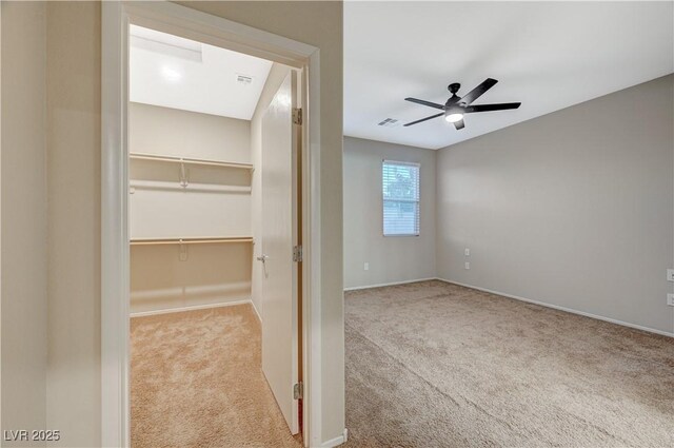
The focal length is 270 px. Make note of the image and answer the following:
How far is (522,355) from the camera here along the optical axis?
2361 millimetres

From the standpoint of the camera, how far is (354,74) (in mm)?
2691

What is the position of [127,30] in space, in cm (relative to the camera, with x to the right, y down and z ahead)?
(-79, -73, 101)

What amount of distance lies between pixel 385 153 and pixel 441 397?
13.2 feet

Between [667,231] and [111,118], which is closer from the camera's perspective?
[111,118]

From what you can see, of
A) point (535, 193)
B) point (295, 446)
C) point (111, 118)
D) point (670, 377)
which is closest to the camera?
point (111, 118)

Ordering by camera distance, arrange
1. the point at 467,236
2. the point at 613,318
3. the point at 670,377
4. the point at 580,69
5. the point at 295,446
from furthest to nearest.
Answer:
the point at 467,236 > the point at 613,318 > the point at 580,69 > the point at 670,377 > the point at 295,446

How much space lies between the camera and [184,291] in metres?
3.55

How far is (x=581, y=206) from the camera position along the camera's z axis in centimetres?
341

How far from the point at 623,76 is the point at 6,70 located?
4.45 meters

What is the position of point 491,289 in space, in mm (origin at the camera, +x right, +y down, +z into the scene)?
(2566, 1086, 4449)

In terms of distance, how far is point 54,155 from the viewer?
35.5 inches

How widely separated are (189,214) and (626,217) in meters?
5.28

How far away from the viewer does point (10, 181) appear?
0.77 m

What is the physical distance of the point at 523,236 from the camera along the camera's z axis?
13.2 feet

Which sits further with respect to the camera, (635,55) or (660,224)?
(660,224)

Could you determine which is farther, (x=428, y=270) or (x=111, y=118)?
(x=428, y=270)

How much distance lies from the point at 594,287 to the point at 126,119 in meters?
4.71

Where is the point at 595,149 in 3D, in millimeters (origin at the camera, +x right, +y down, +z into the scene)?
(3168, -916, 3277)

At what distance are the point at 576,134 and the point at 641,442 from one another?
339cm

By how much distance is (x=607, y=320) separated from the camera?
125 inches

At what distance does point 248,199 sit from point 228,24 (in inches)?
115

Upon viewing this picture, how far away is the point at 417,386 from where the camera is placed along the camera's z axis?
192cm
